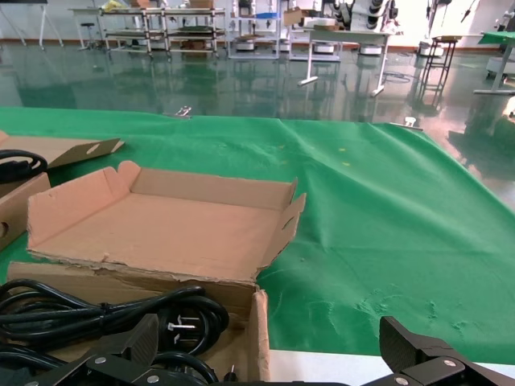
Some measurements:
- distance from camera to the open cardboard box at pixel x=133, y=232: 14 inches
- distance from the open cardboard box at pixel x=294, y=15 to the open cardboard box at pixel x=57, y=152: 131 inches
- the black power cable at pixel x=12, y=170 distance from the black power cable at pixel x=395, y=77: 171 inches
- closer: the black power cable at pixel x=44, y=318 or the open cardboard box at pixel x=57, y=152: the black power cable
